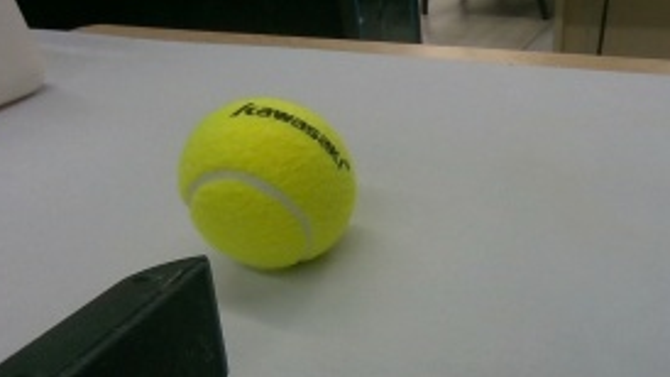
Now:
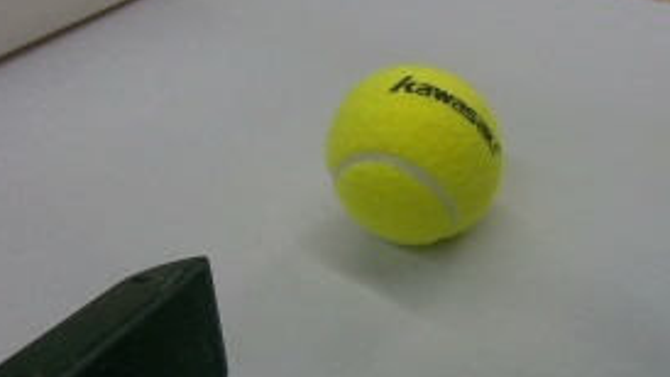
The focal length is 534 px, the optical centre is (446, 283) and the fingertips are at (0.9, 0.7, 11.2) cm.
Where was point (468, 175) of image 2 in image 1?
[314, 184]
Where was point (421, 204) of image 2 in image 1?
[270, 216]
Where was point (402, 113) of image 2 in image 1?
[242, 132]
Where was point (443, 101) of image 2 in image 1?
[283, 120]
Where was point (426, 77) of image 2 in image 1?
[267, 102]
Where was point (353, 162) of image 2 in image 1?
[201, 184]
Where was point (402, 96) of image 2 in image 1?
[242, 119]
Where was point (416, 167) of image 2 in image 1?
[261, 179]
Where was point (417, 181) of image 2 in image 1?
[262, 192]
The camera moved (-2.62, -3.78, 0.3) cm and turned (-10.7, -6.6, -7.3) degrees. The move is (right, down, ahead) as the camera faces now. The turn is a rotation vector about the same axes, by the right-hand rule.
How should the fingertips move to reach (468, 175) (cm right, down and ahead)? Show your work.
Match in image 1: (314, 184)
Lens distortion: small
Without the rotation = (314, 184) rotated by (10.7, 6.6, 7.3) degrees = (393, 66)
Parallax in y = 66 - 175 = -109 px
Pixels from centre = 66 - 283 = -217 px
Depth = (focal length × move down - pixels from centre × move ahead) / parallax = (534 × (-3.78) - (-217) × 0.3) / (-109) = (-2018.52 - (-65.1)) / (-109) = -1953.42 / (-109) = 17.9 cm
Right of the camera = (x - centre x) × depth / focal length = (468 - 446) × 17.9 / 534 = 0.7 cm
Down from the camera = (y - centre y) × depth / focal length = (175 - 283) × 17.9 / 534 = -3.6 cm
From the fingertips = (right, down, depth) - fingertips = (0.7, -3.6, 17.9) - (0.9, 0.7, 11.2) = (-0.2, -4.3, 6.7) cm
Between the fingers? no
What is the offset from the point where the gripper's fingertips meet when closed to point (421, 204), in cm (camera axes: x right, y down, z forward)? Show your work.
Match in image 1: (270, 216)
Lens distortion: small
Without the rotation = (270, 216) rotated by (10.7, 6.6, 7.3) degrees = (346, 96)
Parallax in y = 96 - 204 = -108 px
Pixels from centre = 96 - 283 = -187 px
Depth = (focal length × move down - pixels from centre × move ahead) / parallax = (534 × (-3.78) - (-187) × 0.3) / (-108) = (-2018.52 - (-56.1)) / (-108) = -1962.42 / (-108) = 18.2 cm
Right of the camera = (x - centre x) × depth / focal length = (421 - 446) × 18.2 / 534 = -0.9 cm
Down from the camera = (y - centre y) × depth / focal length = (204 - 283) × 18.2 / 534 = -2.7 cm
From the fingertips = (right, down, depth) - fingertips = (-0.9, -2.7, 18.2) - (0.9, 0.7, 11.2) = (-1.8, -3.4, 7.0) cm
Between the fingers? no
